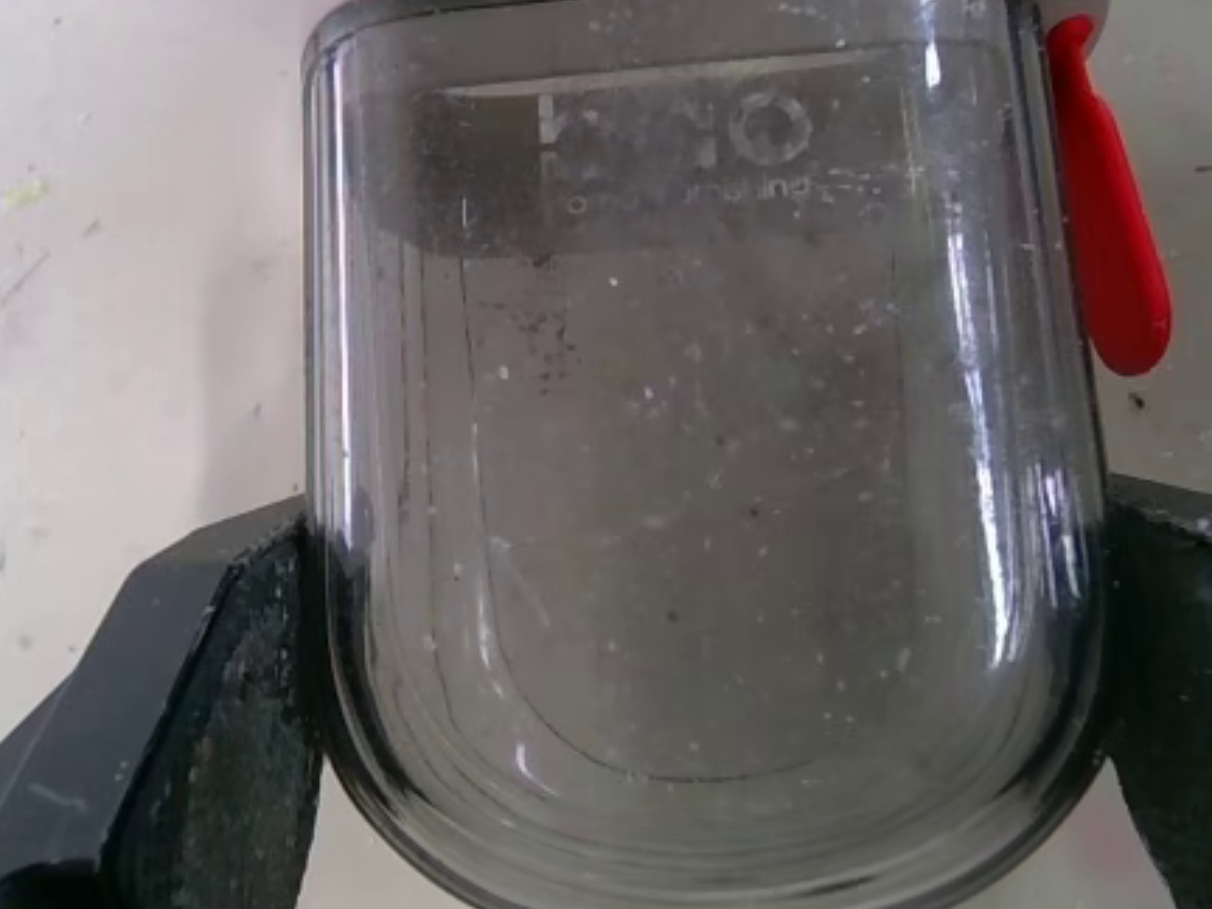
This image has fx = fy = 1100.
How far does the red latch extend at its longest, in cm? 3.1 cm.
